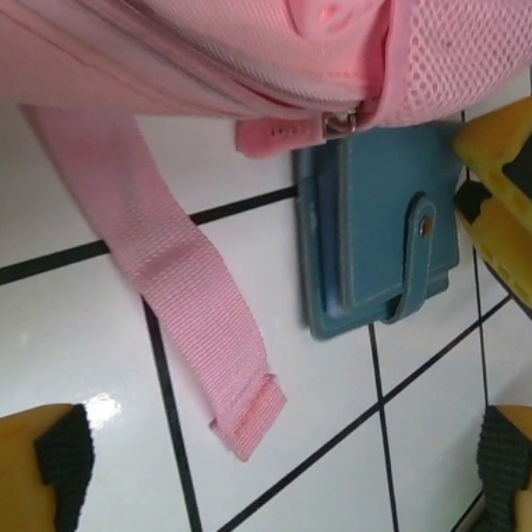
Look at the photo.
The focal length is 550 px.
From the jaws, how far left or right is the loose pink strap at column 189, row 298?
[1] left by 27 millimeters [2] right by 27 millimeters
1
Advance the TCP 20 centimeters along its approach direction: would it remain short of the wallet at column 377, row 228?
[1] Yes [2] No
2
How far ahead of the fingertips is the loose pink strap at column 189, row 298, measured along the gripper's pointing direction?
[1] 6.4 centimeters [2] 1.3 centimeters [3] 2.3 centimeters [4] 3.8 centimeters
1
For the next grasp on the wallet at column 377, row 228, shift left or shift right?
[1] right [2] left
1
